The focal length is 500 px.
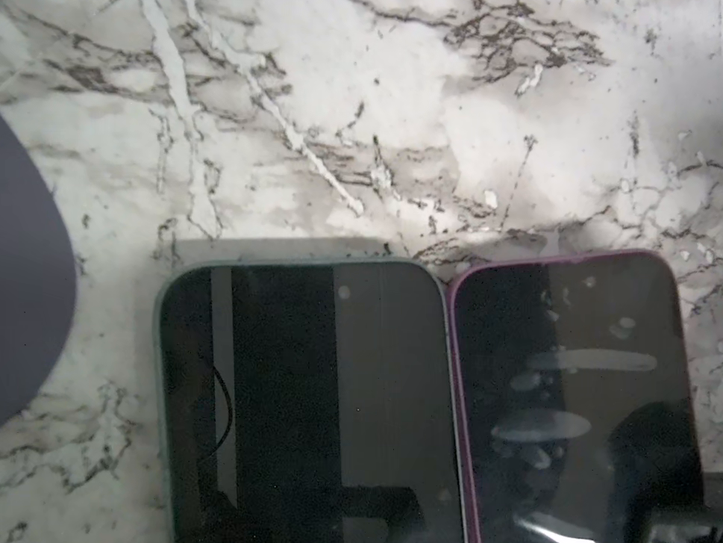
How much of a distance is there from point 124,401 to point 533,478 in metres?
0.105

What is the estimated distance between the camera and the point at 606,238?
17.5 centimetres

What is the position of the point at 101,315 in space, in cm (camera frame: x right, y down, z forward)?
(-5.7, 0.9, 10.7)

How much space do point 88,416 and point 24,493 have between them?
18 mm

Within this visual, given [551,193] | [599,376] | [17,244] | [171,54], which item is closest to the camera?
[17,244]

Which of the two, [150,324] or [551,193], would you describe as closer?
[150,324]

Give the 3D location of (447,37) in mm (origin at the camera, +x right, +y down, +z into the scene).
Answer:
(26, -65, 162)

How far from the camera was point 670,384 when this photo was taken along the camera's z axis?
0.154 m

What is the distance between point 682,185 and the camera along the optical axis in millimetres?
195

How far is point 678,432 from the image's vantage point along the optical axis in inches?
5.97

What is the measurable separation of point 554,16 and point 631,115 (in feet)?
0.143

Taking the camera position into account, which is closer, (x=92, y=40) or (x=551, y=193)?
(x=92, y=40)

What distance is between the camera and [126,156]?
117 mm

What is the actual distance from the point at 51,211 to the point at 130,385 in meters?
0.039

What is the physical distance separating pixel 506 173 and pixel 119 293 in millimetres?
116

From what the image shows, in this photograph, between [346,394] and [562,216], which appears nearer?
[346,394]

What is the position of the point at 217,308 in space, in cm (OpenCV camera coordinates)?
(-3.1, 0.8, 10.7)

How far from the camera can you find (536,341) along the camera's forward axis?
140 mm

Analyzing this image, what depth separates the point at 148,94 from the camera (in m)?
0.122

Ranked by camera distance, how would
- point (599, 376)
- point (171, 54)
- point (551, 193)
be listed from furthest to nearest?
point (551, 193) > point (599, 376) > point (171, 54)

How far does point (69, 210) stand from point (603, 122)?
0.555ft

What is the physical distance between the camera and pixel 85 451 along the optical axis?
0.330 feet

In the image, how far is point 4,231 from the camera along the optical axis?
10.3cm
